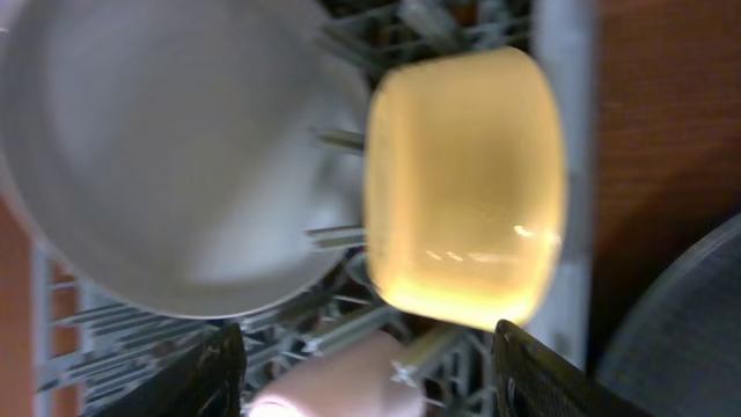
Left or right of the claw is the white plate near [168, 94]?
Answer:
left
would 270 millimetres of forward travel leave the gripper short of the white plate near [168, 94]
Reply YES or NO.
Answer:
NO
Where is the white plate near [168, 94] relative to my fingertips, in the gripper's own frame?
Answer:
left 103 millimetres / up 41 millimetres / forward 126 millimetres
